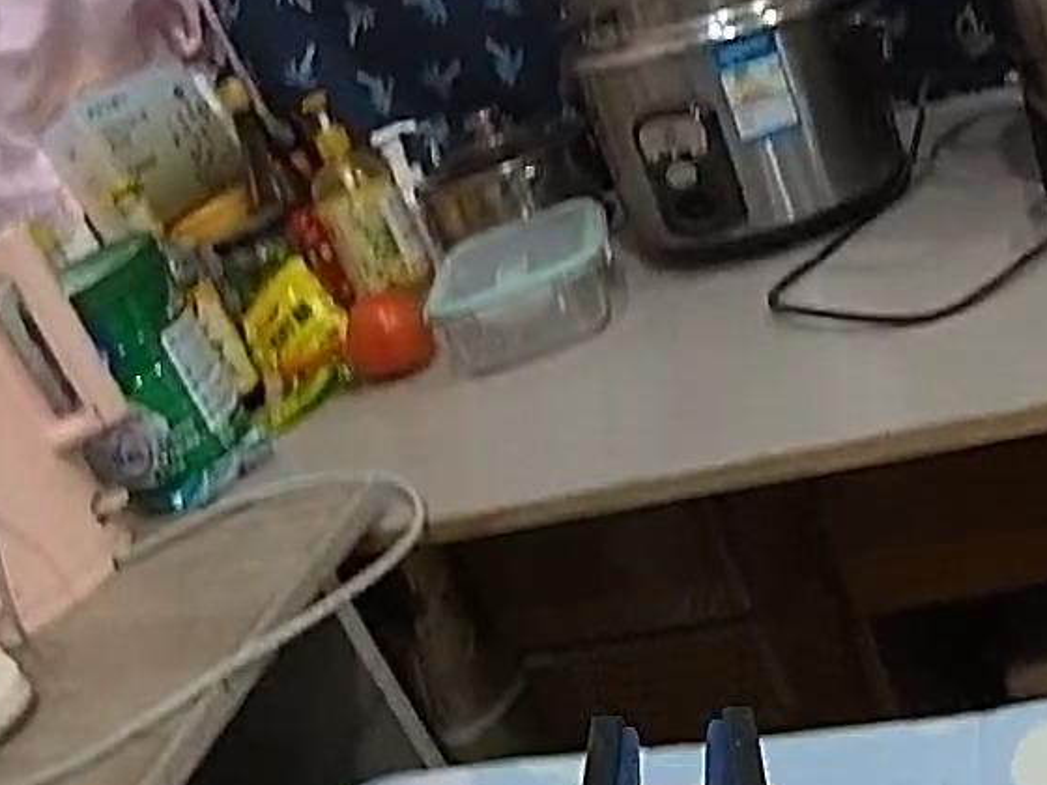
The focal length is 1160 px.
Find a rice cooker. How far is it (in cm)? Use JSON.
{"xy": [715, 43], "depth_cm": 82.0}
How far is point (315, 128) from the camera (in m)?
1.048
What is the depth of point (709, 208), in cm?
87.3
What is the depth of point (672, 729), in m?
0.921
